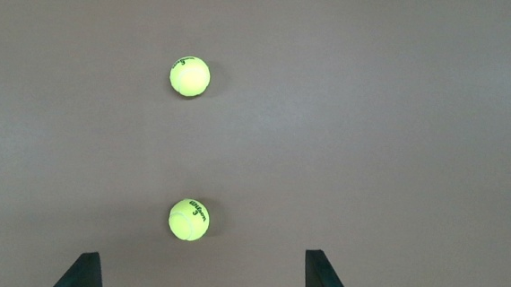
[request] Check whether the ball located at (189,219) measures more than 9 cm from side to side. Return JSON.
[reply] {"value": false}
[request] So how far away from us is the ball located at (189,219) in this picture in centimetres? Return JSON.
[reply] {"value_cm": 56.2}
